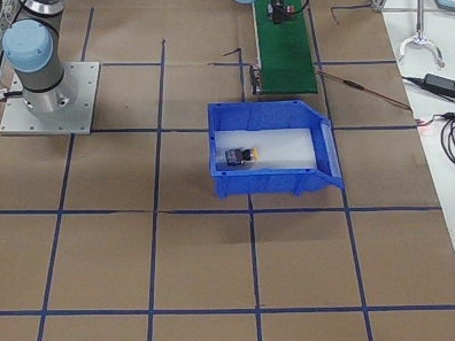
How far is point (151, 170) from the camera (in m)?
1.118
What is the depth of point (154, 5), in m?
1.430
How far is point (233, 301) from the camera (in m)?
0.954
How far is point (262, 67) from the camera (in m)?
1.200
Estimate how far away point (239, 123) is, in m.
1.126
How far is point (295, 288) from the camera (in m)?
0.965
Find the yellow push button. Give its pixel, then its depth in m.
(233, 156), 1.073 m
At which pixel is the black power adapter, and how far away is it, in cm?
(448, 86), 131.6 cm
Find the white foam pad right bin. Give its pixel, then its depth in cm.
(278, 149), 111.2 cm
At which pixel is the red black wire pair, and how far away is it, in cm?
(344, 80), 125.9 cm
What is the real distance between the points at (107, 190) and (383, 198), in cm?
70.2
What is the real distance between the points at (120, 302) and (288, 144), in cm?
57.2
